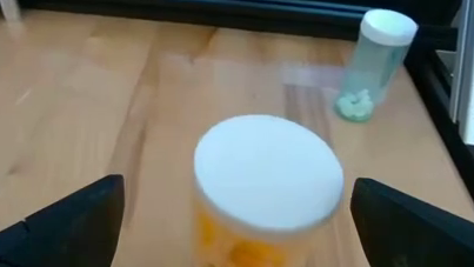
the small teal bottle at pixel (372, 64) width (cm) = 2.5
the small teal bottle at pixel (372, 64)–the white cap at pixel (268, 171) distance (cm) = 12.5
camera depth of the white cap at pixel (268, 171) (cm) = 11.4
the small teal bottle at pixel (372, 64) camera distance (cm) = 20.5
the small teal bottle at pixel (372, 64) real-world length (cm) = 6.6
